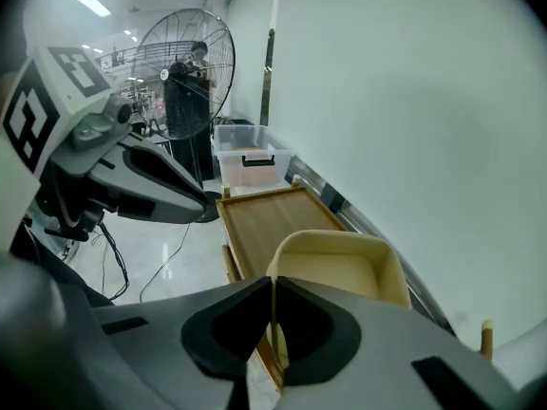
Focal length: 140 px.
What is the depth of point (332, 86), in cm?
46.9
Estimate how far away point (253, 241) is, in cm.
30.6
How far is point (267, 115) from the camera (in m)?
1.05
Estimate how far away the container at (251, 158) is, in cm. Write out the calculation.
Actual size ≈ 38.7 cm
Opposite edges: (216, 156), (291, 156)
Apparent size = 291 − 216 = 75 px
Distance from the camera = focal length × actual size ÷ apparent size = 140 × 38.7 ÷ 75 = 72.2 cm
